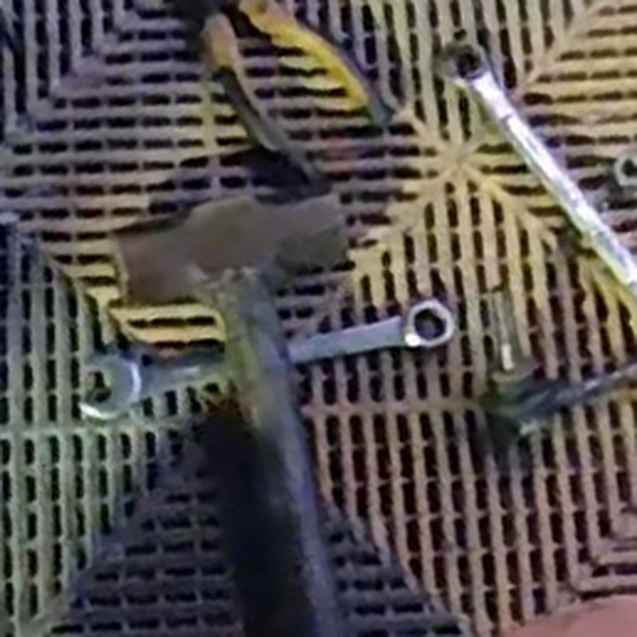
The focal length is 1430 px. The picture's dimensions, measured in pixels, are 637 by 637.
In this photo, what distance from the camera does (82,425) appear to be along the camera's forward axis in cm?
77.4

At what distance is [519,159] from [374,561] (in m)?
0.239

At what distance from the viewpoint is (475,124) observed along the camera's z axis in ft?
2.699

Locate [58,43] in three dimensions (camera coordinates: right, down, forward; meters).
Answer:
(-0.152, -0.160, 0.824)

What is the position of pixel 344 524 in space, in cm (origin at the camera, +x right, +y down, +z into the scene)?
(1.4, 11.2, 77.3)

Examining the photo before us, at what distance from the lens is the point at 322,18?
834 mm

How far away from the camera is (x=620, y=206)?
822mm

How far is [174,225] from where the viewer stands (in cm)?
75.3

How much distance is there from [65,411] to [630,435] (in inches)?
12.20

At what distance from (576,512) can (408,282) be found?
0.511 feet

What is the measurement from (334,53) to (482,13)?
0.092 m

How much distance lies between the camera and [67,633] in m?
0.749

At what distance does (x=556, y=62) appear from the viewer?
0.842m

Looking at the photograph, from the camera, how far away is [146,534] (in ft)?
2.509

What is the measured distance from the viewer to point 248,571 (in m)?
0.765

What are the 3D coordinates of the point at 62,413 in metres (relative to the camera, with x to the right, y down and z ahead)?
(-0.140, 0.052, 0.775)

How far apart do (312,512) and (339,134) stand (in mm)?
220

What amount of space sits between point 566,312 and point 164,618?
10.98 inches
